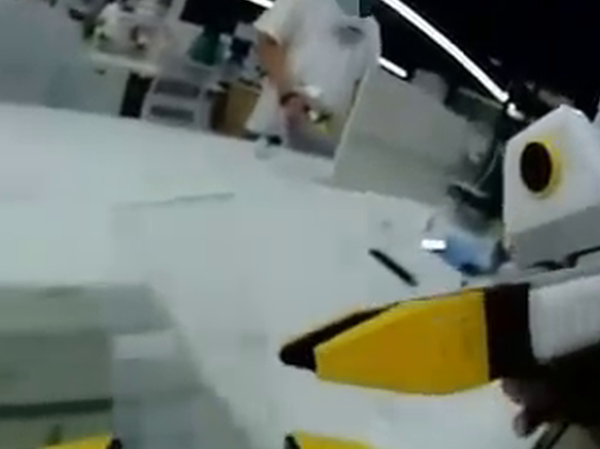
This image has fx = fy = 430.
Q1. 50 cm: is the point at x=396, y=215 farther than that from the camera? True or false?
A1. True.

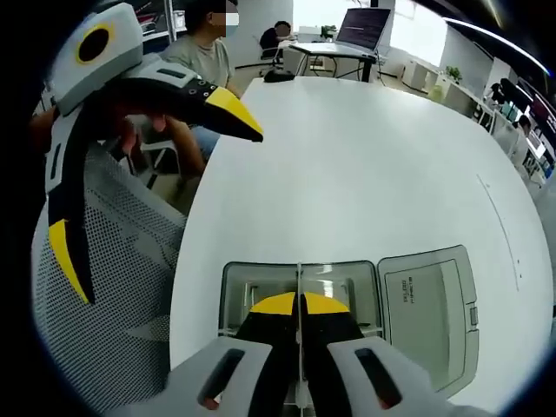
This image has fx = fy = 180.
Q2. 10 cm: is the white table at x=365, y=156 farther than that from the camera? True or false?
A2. True.

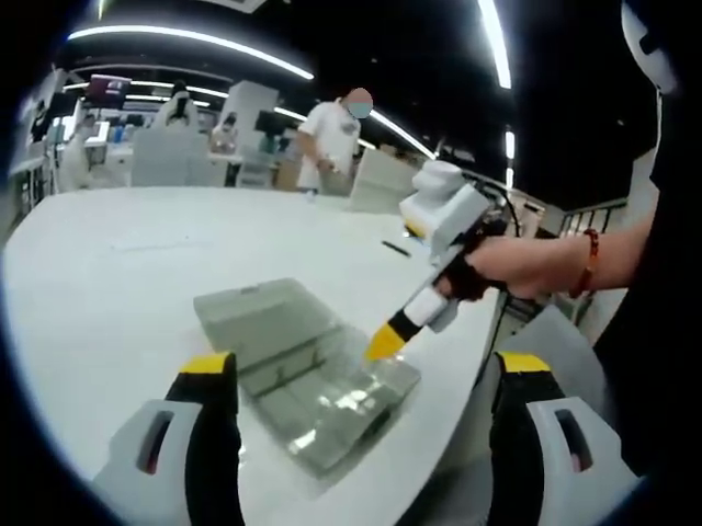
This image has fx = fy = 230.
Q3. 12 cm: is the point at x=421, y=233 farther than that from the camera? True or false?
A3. True.

